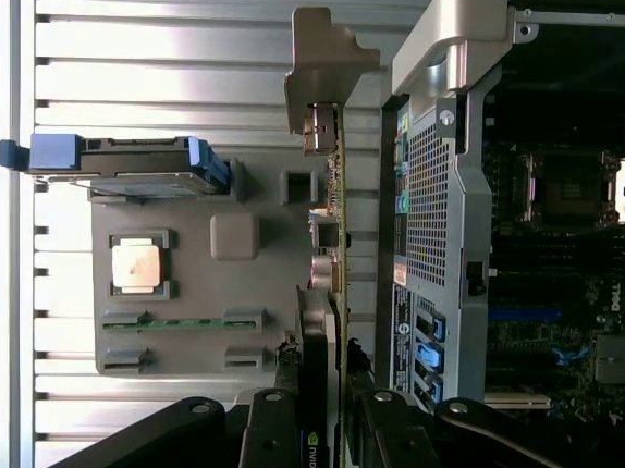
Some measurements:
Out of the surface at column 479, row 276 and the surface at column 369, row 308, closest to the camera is the surface at column 479, row 276.
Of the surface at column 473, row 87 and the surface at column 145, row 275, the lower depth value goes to the surface at column 473, row 87.
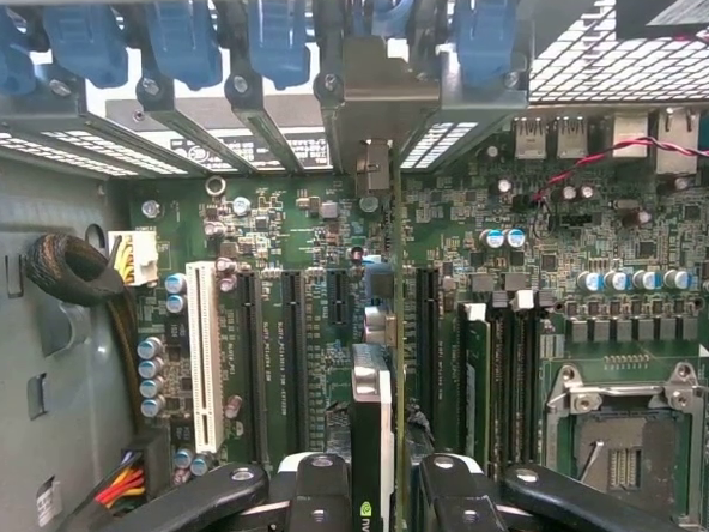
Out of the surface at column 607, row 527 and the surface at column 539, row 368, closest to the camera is the surface at column 607, row 527.
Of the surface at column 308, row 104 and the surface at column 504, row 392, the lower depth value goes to the surface at column 308, row 104.
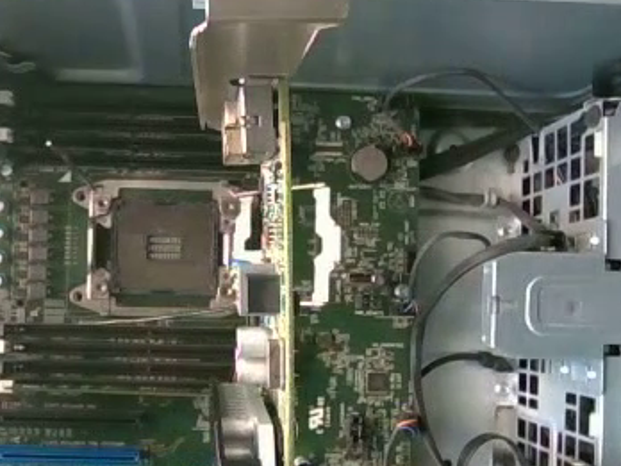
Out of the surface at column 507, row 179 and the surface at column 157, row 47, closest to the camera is the surface at column 157, row 47.
